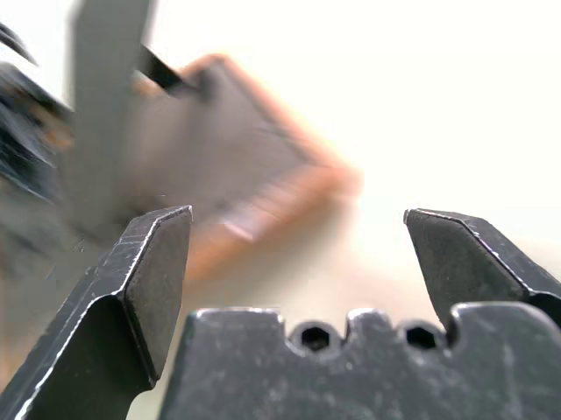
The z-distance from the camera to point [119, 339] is 61 millimetres.
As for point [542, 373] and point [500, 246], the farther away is point [500, 246].
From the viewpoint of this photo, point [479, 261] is 70 millimetres away.
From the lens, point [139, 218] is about 83 millimetres away.
